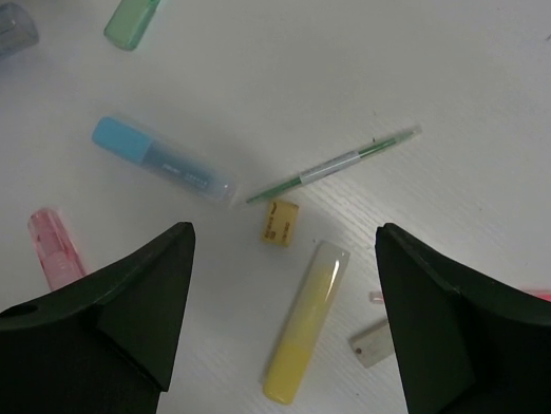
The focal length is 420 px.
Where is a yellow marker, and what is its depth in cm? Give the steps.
Location: (316, 298)
Edge pixels: (274, 401), (336, 246)
Span in pixels = √((336 − 274)² + (401 − 246)²) = 167 px
True span ≈ 11.8 cm
Distance = focal length × true span / span in pixels = 420 × 11.8 / 167 = 29.7 cm
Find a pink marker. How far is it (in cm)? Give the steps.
Location: (57, 253)
Edge pixels: (37, 253), (69, 241)
Span in pixels = √((69 − 37)² + (253 − 241)²) = 34 px
True span ≈ 2.7 cm
Distance = focal length × true span / span in pixels = 420 × 2.7 / 34 = 33.4 cm
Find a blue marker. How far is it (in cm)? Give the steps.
Location: (126, 140)
Edge pixels: (96, 127), (232, 193)
Span in pixels = √((232 − 96)² + (193 − 127)²) = 151 px
True span ≈ 11.6 cm
Distance = focal length × true span / span in pixels = 420 × 11.6 / 151 = 32.3 cm
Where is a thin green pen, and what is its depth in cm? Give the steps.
Location: (345, 161)
Edge pixels: (246, 203), (420, 129)
Span in pixels = √((420 − 246)² + (203 − 129)²) = 189 px
True span ≈ 14.6 cm
Distance = focal length × true span / span in pixels = 420 × 14.6 / 189 = 32.4 cm
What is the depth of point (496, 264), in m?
0.309
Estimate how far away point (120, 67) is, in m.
0.339
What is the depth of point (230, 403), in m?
0.307
